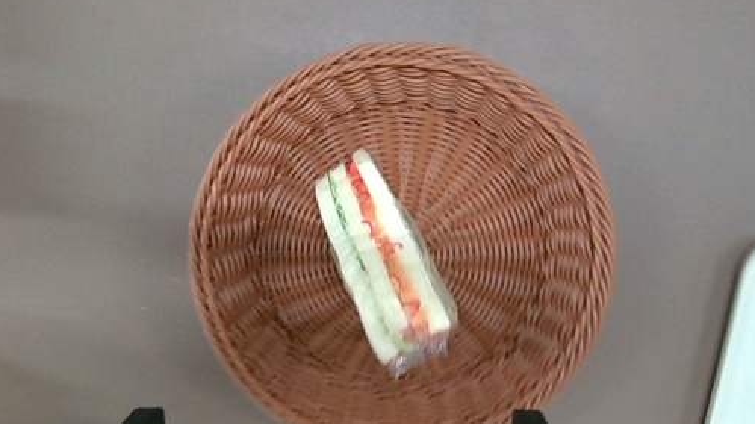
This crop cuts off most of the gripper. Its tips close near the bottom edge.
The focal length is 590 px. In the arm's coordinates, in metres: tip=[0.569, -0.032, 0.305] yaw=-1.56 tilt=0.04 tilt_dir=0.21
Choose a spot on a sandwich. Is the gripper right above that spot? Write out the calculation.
Sandwich: at (383, 262)
Where the gripper would land: (367, 275)
Gap right in the picture ≈ 0.009 m
Gap up in the picture ≈ 0.007 m
Picture right, in the arm's axes = (cos(yaw), sin(yaw)) = (cos(-1.56), sin(-1.56)) = (0.011, -1.000)
Picture up, in the arm's axes = (-sin(yaw), cos(yaw)) = (1.000, 0.011)
Move = gap right · picture right + gap up · picture up = 0.009 · (0.011, -1.000) + 0.007 · (1.000, 0.011) = (0.007, -0.009) m
Goal = tip + move = (0.569, -0.032) + (0.007, -0.009) = (0.576, -0.041) m
Length of the move = √(0.007² + (-0.009)²) = 0.011 m
Lined up (within 0.02 m)? 0.011 < 0.02, so yes
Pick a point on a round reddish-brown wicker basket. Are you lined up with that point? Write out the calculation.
Round reddish-brown wicker basket: at (247, 268)
Where the gripper would land: (367, 275)
Gap right in the picture ≈ -0.093 m
Gap up in the picture ≈ -0.012 m
Picture right, in the arm's axes = (cos(yaw), sin(yaw)) = (cos(-1.56), sin(-1.56)) = (0.011, -1.000)
Picture up, in the arm's axes = (-sin(yaw), cos(yaw)) = (1.000, 0.011)
Move = gap right · picture right + gap up · picture up = -0.093 · (0.011, -1.000) + (-0.012) · (1.000, 0.011) = (-0.013, 0.093) m
Goal = tip + move = (0.569, -0.032) + (-0.013, 0.093) = (0.556, 0.061) m
Length of the move = √((-0.013)² + 0.093²) = 0.094 m
Lined up (within 0.02 m)? 0.094 ≥ 0.02, so no
